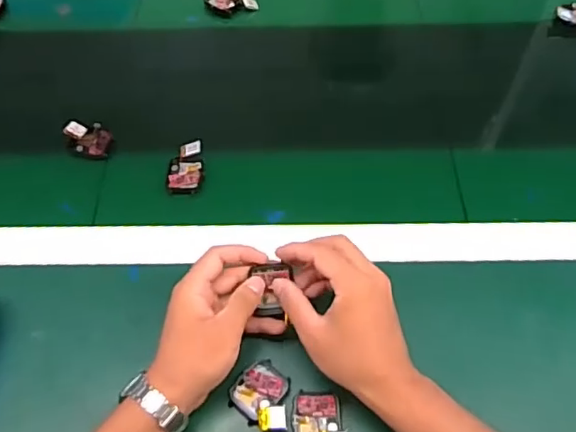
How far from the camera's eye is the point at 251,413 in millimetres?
446

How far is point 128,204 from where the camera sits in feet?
1.85

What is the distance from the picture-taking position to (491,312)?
0.51m

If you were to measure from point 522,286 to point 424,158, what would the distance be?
0.563 feet

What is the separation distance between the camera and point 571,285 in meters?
0.52

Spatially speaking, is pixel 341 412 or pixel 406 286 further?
pixel 406 286

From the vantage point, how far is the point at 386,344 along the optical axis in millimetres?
409

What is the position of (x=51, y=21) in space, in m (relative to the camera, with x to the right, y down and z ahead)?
(-0.310, -0.254, 0.730)

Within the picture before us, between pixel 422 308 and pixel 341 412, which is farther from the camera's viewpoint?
pixel 422 308

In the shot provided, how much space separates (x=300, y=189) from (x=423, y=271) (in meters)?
0.18

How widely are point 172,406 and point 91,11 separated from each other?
22.15 inches

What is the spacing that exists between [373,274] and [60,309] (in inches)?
11.32

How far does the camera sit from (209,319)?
1.377 ft

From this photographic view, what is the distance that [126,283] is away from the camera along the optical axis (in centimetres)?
51.1

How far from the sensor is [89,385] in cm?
47.1

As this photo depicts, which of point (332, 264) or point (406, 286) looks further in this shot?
point (406, 286)

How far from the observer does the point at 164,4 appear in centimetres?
74.7

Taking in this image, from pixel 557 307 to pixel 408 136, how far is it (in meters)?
0.39

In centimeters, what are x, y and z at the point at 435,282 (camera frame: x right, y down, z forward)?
(13.4, 6.0, 51.8)

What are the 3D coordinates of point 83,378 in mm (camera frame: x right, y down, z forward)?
(-174, 138, 474)

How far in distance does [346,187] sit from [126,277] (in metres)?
0.27

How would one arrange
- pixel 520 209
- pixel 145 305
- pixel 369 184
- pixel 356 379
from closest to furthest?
pixel 356 379
pixel 145 305
pixel 520 209
pixel 369 184

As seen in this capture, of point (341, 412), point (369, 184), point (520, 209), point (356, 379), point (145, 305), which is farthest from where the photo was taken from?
point (369, 184)
